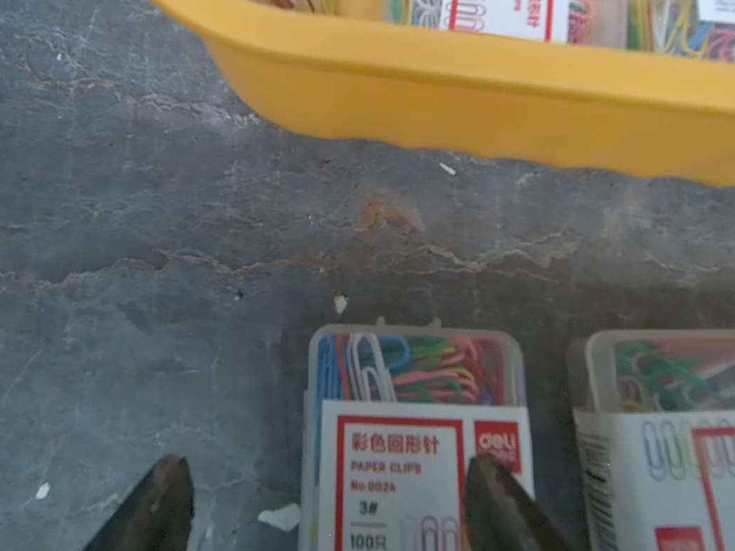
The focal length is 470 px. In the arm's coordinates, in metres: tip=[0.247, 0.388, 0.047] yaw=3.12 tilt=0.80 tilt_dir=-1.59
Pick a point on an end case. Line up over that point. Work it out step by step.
End case: at (397, 431)
Spot straight below the gripper: (331, 469)
Offset right in the picture ≈ 0.015 m
Offset up in the picture ≈ 0.007 m
Picture right, in the arm's axes = (cos(yaw), sin(yaw)) = (cos(3.12), sin(3.12)) = (-1.000, 0.022)
Picture up, in the arm's axes = (-sin(yaw), cos(yaw)) = (-0.022, -1.000)
Move = offset right * picture right + offset up * picture up = 0.015 * (-1.000, 0.022) + 0.007 * (-0.022, -1.000) = (-0.015, -0.007) m
Target = tip + move = (0.247, 0.388) + (-0.015, -0.007) = (0.232, 0.381) m
Length of the move = sqrt((-0.015)^2 + (-0.007)^2) = 0.017 m
Lined up before the move (within 0.02 m)? 0.017 < 0.02, so yes
